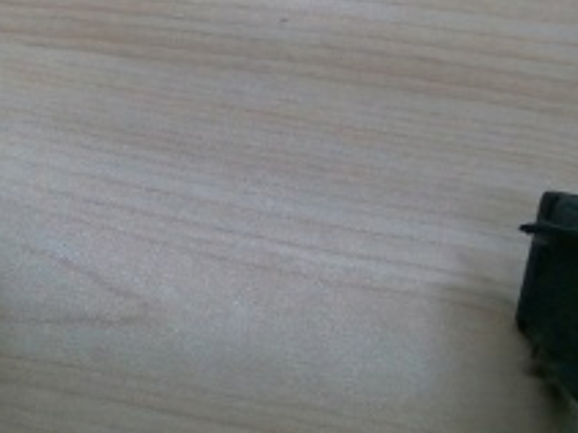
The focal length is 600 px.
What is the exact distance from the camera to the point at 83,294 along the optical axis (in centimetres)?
9.5

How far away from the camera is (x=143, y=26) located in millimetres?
118

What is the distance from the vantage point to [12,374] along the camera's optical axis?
8.8 centimetres

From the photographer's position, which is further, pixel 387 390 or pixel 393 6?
pixel 393 6

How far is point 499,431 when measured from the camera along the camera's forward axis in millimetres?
98

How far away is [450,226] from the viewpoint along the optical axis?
11.1 cm

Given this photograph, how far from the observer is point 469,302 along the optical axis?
10.6cm

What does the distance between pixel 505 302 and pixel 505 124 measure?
3.5 cm

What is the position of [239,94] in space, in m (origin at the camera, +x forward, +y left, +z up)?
(0.115, 0.010, 0.024)

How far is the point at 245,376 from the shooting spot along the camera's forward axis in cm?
9.5

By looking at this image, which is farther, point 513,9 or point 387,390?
point 513,9

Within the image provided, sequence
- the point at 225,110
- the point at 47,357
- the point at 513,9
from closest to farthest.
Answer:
1. the point at 47,357
2. the point at 225,110
3. the point at 513,9

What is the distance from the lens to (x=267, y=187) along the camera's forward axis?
10.8cm

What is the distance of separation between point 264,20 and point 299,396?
0.243ft

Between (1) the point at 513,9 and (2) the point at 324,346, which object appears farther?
(1) the point at 513,9

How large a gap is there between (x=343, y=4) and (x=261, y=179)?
0.152 feet

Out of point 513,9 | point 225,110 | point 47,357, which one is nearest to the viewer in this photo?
point 47,357

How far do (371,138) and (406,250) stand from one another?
0.02 meters

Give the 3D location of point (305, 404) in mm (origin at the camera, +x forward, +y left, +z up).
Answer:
(95, -2, -28)

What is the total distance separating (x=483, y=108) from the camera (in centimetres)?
12.2

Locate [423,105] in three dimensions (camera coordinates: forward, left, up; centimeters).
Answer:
(12.1, -2.5, 2.2)
